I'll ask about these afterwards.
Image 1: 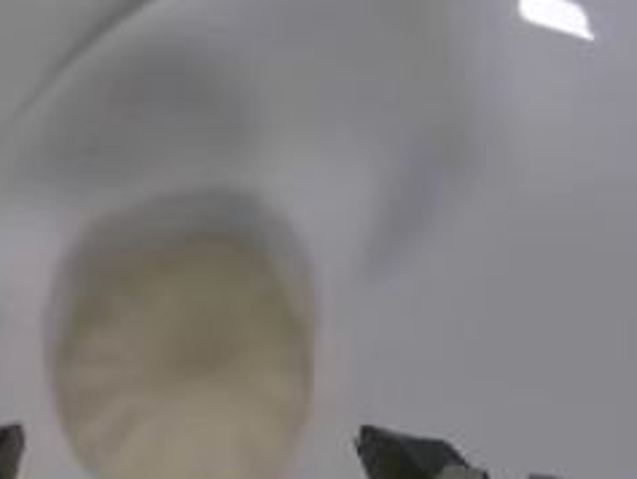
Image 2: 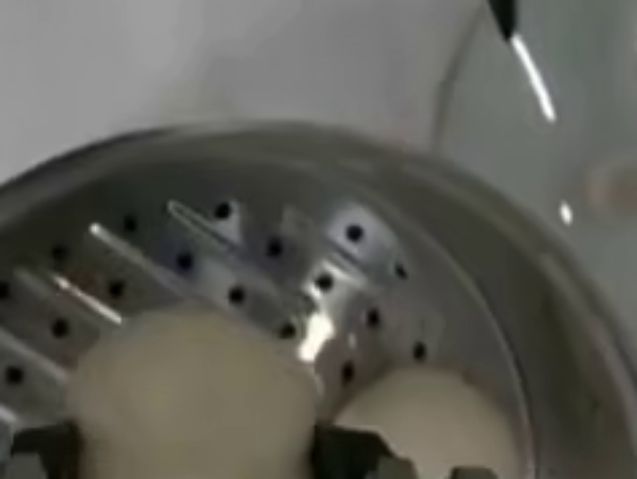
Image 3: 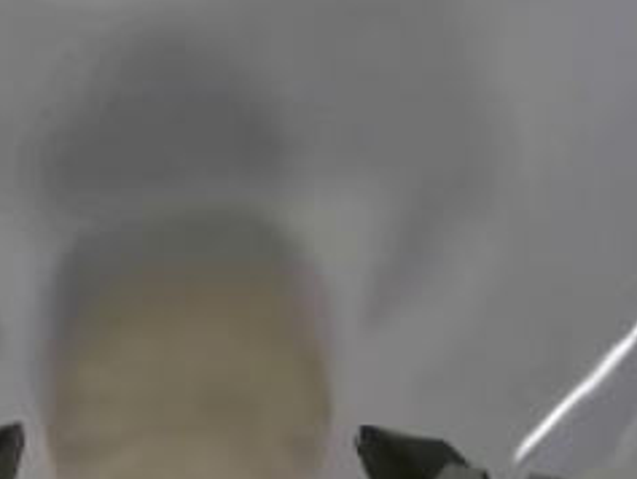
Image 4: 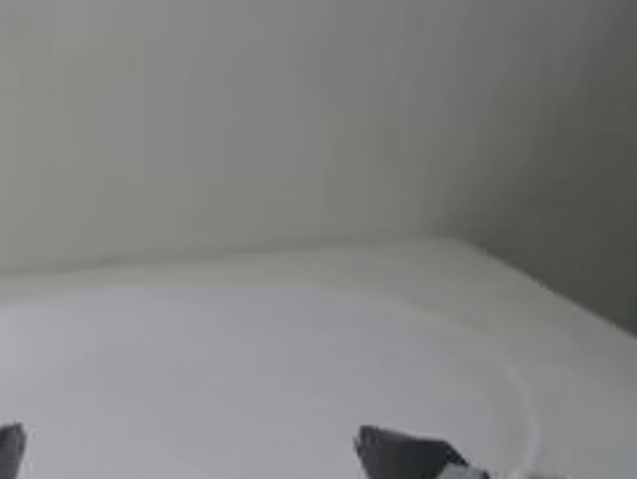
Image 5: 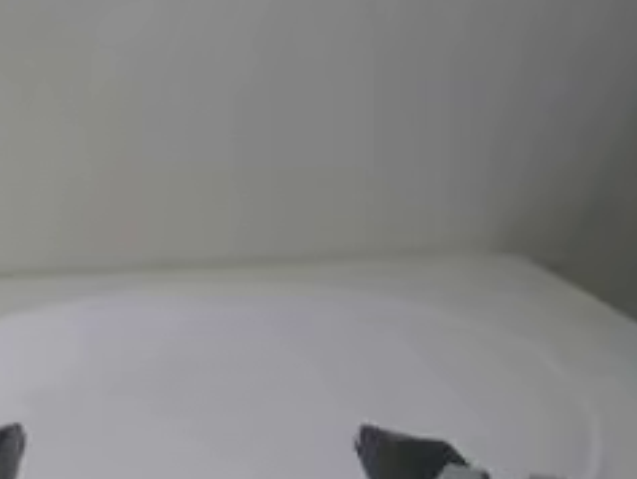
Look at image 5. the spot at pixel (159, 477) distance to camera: 371 mm.
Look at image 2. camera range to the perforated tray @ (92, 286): 310 mm.
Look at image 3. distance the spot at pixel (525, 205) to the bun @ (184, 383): 116 mm.
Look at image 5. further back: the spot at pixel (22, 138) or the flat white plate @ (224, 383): The spot at pixel (22, 138).
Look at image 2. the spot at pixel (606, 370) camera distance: 318 mm.
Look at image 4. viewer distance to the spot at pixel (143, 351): 489 mm.
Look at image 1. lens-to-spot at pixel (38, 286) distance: 255 mm.
